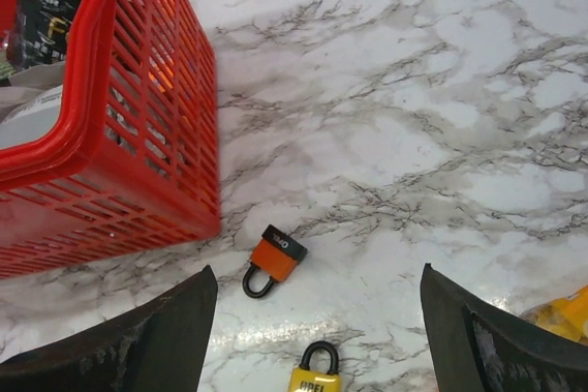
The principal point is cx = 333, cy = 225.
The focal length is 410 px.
(1) Assuming the axes x forward, y left, z up, what is the location of the black shackle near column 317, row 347 in centimeters relative to the camera?
Solution: (37.1, 1.4, -11.1)
(2) Where would the orange padlock be in the camera's coordinate system (x forward, y left, z up)? Give x, y, z in centimeters.
Solution: (40.0, 5.3, -2.8)
